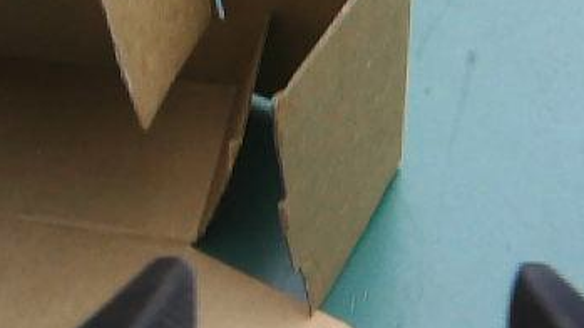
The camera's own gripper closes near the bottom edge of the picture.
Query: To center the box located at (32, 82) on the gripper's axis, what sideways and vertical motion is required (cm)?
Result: The alignment correction needed for the box located at (32, 82) in the gripper frame is 17.9 cm to the left and 8.5 cm down.
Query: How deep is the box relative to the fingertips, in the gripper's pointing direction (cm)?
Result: The forward offset of the box from the gripper's fingertips along the gripper's pointing direction is 34.5 cm.
